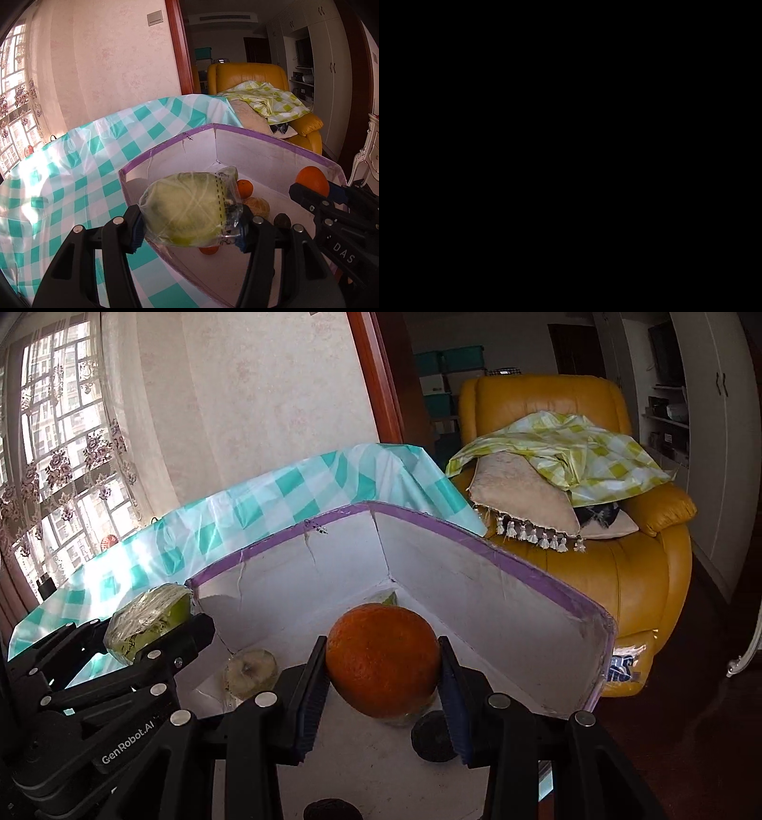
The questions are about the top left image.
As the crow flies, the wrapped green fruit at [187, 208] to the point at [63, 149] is 559 mm.
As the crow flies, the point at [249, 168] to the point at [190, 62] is 610 mm.
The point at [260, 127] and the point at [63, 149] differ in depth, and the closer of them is the point at [63, 149].
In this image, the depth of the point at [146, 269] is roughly 177 mm.
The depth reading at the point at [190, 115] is 435 mm.
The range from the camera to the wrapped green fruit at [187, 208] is 88 mm.
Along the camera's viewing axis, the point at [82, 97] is 826 mm out.
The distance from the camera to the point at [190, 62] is 634 mm.
